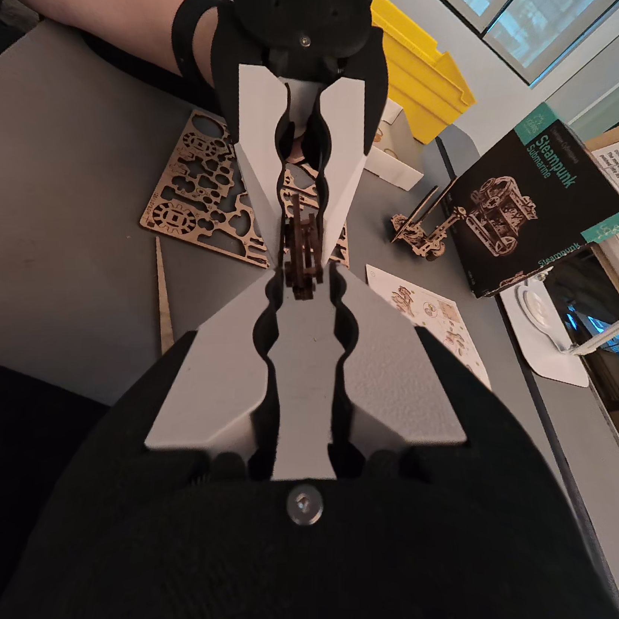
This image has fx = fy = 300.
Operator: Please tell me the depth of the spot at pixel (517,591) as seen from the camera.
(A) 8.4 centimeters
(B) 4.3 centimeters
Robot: B
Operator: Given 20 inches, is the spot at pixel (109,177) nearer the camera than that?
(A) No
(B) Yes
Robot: B
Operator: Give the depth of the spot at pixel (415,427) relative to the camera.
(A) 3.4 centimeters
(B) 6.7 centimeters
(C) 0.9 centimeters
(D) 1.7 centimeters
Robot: B
